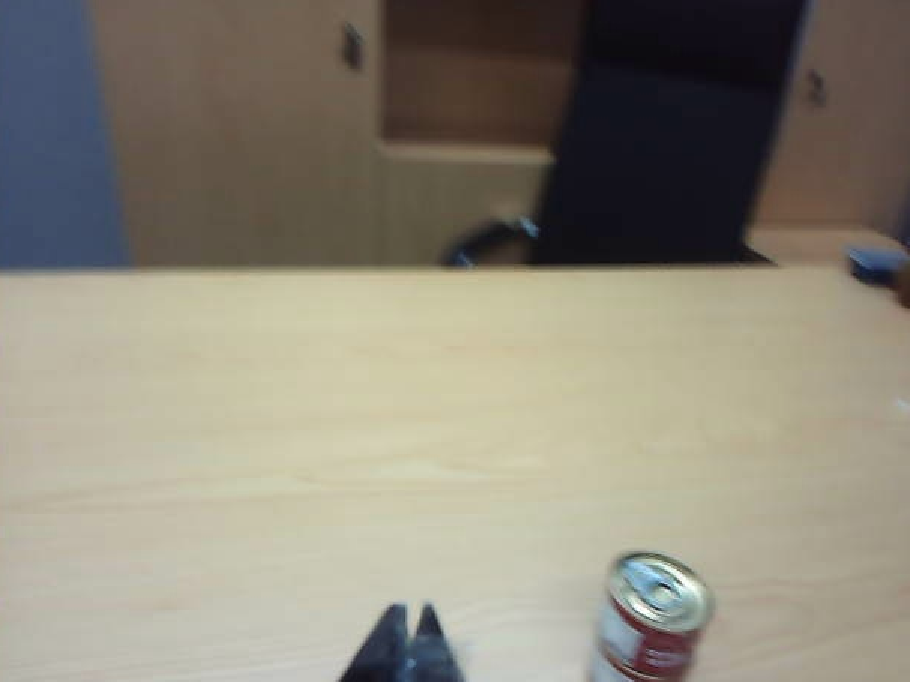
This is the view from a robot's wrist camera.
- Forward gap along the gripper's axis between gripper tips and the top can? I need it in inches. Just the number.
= 8
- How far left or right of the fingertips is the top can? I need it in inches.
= right 4
